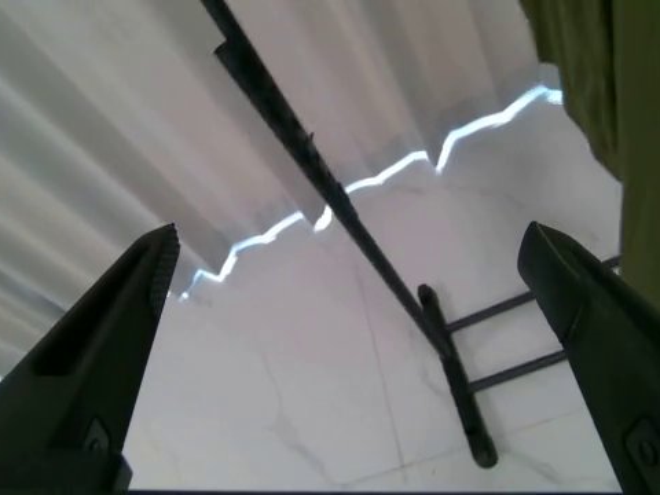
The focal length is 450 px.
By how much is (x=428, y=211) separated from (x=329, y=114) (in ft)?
1.31

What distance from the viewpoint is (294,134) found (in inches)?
20.94

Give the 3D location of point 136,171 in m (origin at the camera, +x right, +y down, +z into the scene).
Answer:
(-0.573, -0.227, 1.297)

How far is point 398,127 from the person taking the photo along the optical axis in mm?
1345

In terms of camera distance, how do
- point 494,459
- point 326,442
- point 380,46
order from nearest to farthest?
point 494,459, point 326,442, point 380,46

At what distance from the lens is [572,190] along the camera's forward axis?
103.8 centimetres

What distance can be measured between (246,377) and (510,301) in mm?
674

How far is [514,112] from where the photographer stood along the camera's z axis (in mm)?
1315

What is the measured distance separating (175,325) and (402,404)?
0.85 m

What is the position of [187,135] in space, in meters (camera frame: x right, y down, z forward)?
(-0.411, -0.324, 1.271)

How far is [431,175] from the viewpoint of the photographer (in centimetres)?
132.1

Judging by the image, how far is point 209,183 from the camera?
1390mm

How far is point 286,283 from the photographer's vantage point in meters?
1.32

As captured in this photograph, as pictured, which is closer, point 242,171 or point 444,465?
point 444,465

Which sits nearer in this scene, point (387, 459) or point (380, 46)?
point (387, 459)

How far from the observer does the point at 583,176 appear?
3.443 feet

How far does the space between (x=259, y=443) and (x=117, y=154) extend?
0.88m

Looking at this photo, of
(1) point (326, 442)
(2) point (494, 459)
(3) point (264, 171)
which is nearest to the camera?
(2) point (494, 459)

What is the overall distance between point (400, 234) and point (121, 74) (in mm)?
844

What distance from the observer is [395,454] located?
854 millimetres

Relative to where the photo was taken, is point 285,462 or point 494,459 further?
point 285,462

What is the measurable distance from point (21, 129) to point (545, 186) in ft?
4.43

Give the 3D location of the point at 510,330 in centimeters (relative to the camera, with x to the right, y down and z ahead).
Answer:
(35.8, 16.5, 89.3)
